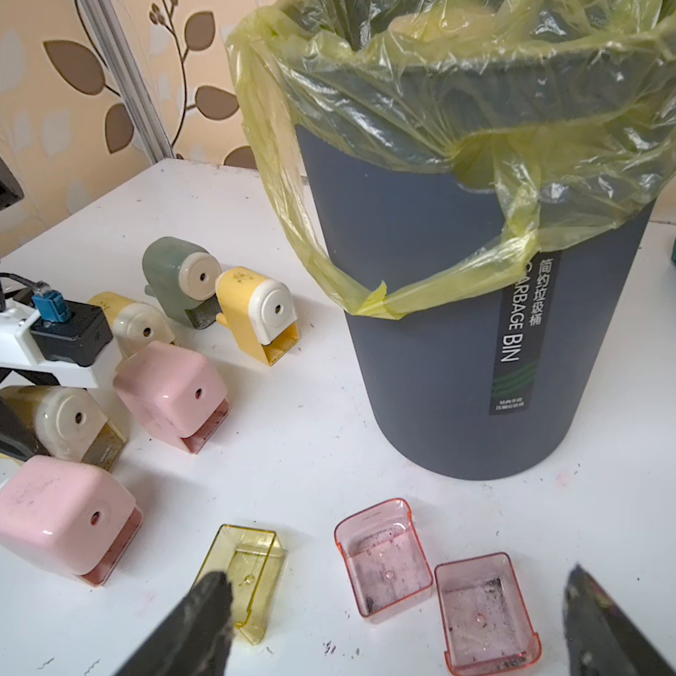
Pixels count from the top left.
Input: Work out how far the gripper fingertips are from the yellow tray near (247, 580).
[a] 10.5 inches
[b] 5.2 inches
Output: a
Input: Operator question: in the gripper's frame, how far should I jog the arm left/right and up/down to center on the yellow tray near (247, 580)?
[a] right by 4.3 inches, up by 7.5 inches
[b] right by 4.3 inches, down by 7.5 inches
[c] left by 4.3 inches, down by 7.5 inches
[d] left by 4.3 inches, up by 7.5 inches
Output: c
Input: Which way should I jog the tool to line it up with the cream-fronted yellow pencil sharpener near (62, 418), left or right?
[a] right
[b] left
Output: b
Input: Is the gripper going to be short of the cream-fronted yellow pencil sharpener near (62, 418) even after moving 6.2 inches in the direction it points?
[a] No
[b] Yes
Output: b
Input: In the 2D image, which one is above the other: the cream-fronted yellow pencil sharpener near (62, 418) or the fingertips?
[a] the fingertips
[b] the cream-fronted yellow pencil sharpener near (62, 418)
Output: b
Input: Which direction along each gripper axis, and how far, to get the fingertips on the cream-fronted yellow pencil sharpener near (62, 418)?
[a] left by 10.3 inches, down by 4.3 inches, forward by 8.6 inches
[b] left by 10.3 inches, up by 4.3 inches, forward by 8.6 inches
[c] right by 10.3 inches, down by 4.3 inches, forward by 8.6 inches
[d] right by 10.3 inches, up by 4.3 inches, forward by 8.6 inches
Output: a
